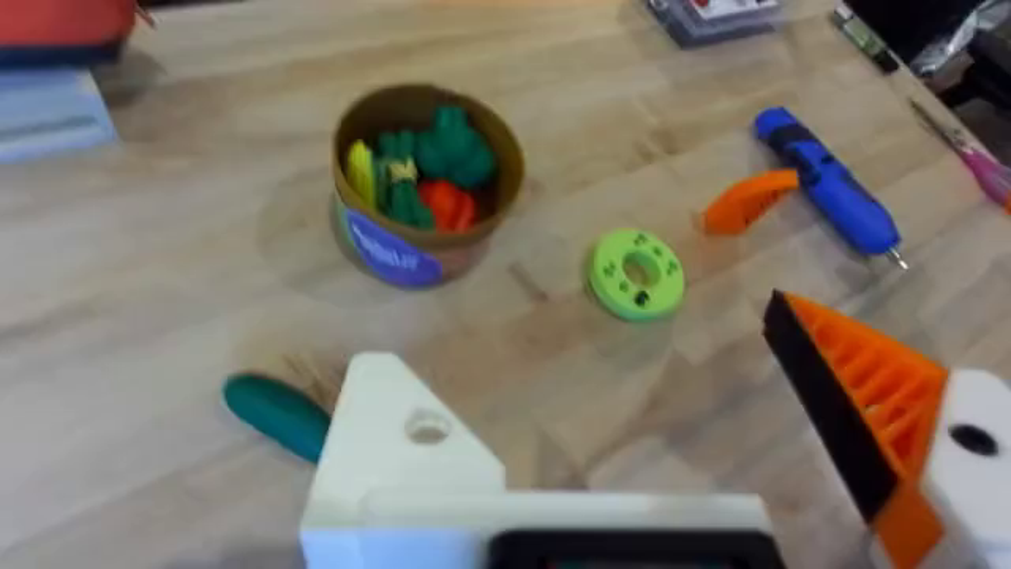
what is distance of the dark green vegetable near (277, 414) to the camera
I need it in meters.
=> 0.366
How much distance separates the camera from the orange wedge near (749, 198) (meters)?
=> 0.550
how wide the orange wedge near (749, 198) is (meters)?
=> 0.041
What length does the orange wedge near (749, 198) have (meters)?
=> 0.095
What distance separates the bucket near (419, 182) from the camera (meters)?
=> 0.451
